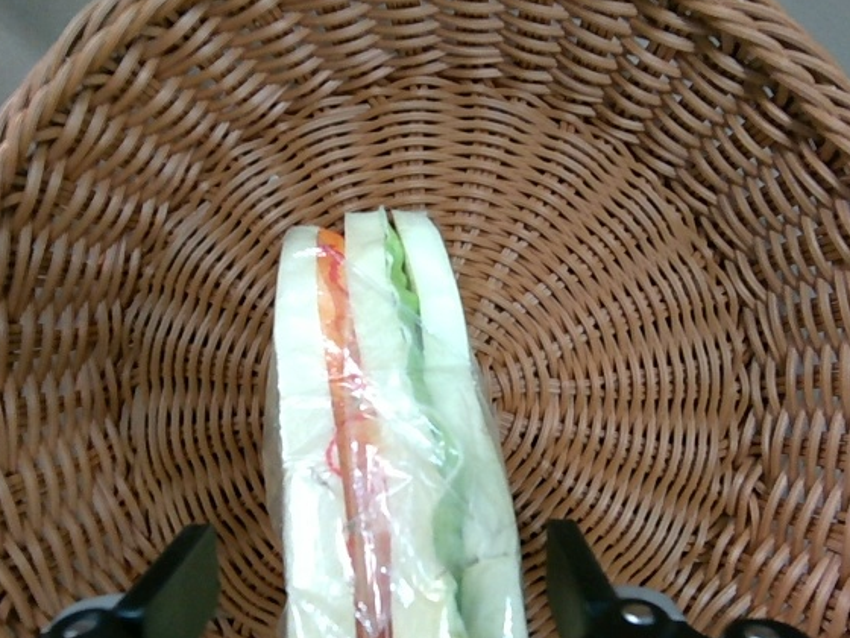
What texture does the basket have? A woven wicker texture
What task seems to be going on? Picking up or placing a sandwich
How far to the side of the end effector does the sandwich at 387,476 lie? 0.5 centimetres right
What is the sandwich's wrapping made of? It seems to be made of clear plastic film.
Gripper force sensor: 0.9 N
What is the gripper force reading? The gripper force sensor reads 0.9 N.
